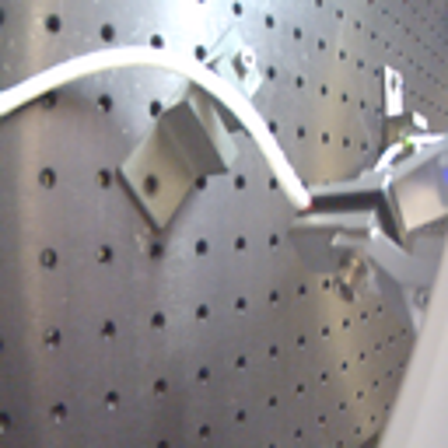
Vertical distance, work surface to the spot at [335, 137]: 0.0 cm
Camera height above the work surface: 15.5 cm
